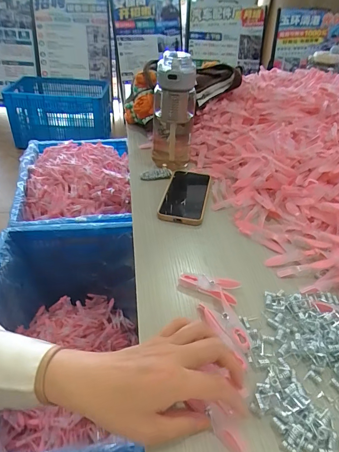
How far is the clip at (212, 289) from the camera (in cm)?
42.1
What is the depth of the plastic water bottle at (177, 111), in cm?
63.3
